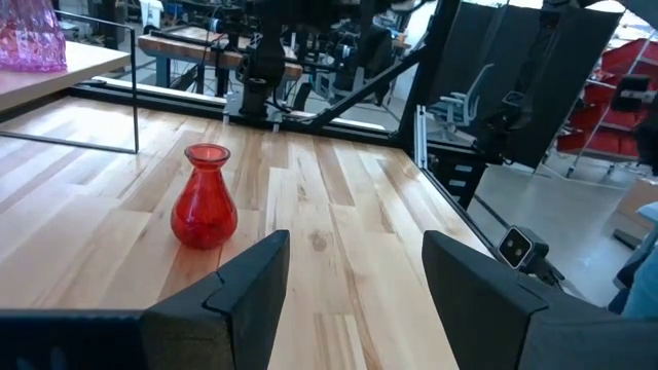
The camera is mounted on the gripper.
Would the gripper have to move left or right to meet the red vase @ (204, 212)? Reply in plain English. Left, I think.
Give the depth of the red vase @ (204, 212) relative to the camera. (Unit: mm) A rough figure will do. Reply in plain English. The camera is 336 millimeters from the red vase @ (204, 212).
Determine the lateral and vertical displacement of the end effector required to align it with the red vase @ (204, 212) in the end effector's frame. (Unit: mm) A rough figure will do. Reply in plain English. The alignment correction needed for the red vase @ (204, 212) in gripper coordinates is 139 millimeters left and 82 millimeters down.
